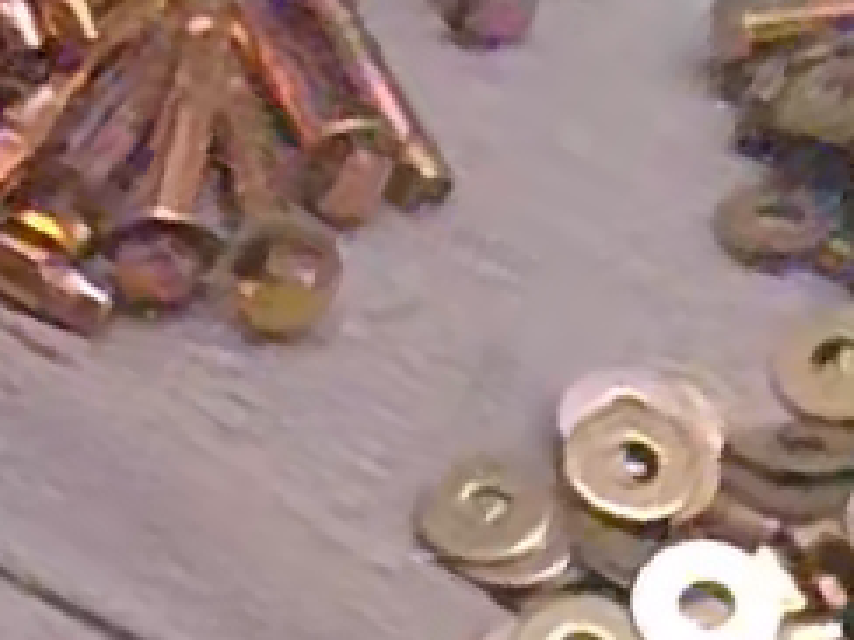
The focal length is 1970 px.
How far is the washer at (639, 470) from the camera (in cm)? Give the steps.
Endpoints: (558, 464), (720, 465)
Real span ≈ 2.5 cm
Span in pixels = √((720 − 558)² + (465 − 464)²) = 162 px
Depth = focal length × real span / span in pixels = 1970 × 2.5 / 162 = 30.4 cm
